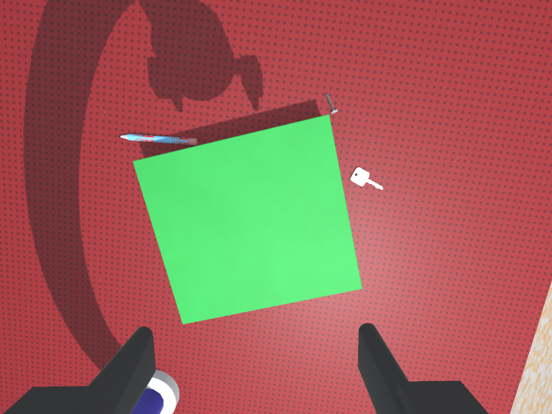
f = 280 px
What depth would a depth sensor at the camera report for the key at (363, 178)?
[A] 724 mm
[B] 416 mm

B

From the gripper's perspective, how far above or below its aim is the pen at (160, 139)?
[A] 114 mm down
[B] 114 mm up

B

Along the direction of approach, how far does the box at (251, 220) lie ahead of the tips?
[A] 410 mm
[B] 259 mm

B

